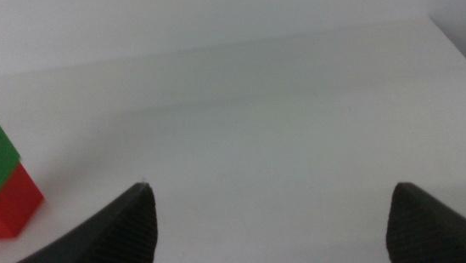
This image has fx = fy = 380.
What is the lateral distance, with direction, from the gripper tips to the green cube at [0, 157]?
=> left 224 mm
how far ahead along the gripper direction is the green cube at [0, 157]
=> ~196 mm
